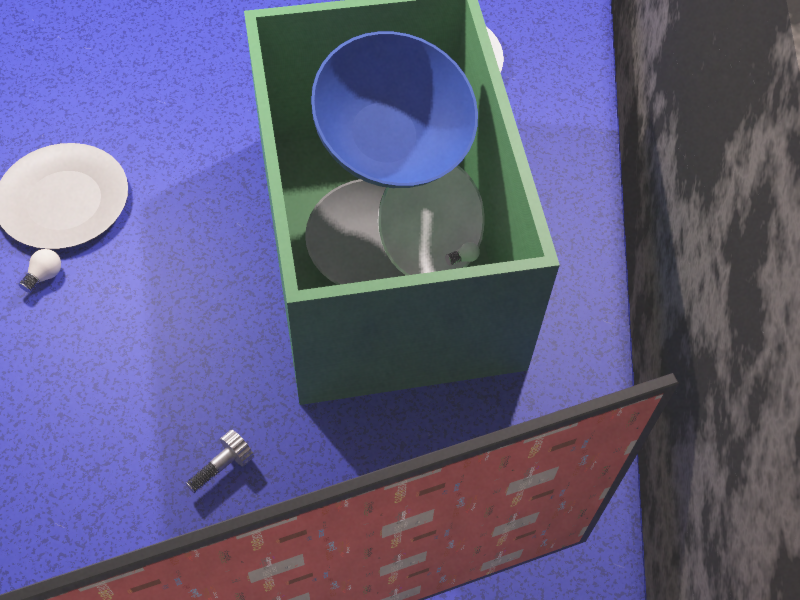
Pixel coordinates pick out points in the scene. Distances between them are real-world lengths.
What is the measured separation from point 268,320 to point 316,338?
0.189 m

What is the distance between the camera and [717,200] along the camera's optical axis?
3.323 feet

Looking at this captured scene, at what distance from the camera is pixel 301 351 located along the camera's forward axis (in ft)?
3.410

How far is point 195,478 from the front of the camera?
42.14 inches

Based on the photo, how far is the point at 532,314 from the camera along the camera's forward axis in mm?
1061

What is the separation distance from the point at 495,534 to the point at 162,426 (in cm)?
46.8

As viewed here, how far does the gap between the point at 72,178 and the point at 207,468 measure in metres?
0.440

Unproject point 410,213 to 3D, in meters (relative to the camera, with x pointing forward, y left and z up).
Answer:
(1.186, -0.012, 0.099)

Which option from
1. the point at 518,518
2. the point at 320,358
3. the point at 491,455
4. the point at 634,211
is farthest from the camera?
the point at 634,211

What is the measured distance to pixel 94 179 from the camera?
4.224 feet

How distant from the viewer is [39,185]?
4.201 feet

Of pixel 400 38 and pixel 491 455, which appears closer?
pixel 491 455

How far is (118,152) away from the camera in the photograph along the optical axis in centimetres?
131.6

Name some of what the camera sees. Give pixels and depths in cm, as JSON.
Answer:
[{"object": "bolt", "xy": [222, 460], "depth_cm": 107.9}, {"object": "bulb", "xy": [40, 269], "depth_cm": 119.0}]

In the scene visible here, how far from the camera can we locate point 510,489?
0.713m

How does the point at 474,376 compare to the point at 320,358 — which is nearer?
the point at 320,358

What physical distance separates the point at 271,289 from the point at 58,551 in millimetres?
371

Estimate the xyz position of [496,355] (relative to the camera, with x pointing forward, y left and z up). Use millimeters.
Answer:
(1127, -105, -60)
